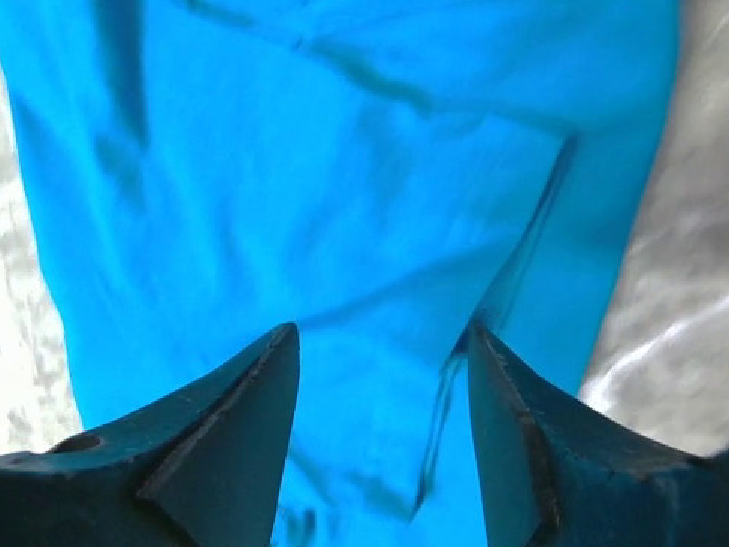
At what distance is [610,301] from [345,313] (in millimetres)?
92

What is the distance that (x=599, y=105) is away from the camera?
0.166 metres

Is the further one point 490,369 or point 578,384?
point 578,384

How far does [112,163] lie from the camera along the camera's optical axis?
0.230 meters

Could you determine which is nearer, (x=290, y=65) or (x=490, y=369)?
(x=490, y=369)

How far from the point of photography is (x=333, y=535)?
0.259 metres

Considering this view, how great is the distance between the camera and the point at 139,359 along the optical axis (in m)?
0.264

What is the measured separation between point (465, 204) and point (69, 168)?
15.8cm

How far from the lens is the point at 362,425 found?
0.233 metres

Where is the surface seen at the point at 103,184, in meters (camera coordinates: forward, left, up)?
(0.235, 0.102, 0.035)

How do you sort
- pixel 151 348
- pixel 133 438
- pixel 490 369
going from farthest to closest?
pixel 151 348, pixel 490 369, pixel 133 438

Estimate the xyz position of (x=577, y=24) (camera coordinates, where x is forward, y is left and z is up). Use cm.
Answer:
(16.0, -6.0, 7.0)

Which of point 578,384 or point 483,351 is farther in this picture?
point 578,384

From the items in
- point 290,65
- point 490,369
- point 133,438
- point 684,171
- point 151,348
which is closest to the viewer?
point 133,438

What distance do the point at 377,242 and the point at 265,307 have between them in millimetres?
56

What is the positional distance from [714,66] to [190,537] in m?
0.167

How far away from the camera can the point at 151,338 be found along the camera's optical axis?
25.7cm

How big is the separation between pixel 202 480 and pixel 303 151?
5.46 inches

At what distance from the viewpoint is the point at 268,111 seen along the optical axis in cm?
20.1

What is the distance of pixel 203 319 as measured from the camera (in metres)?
0.243

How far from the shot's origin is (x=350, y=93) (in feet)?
0.618

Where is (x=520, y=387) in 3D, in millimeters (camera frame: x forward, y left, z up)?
(99, -27, -20)
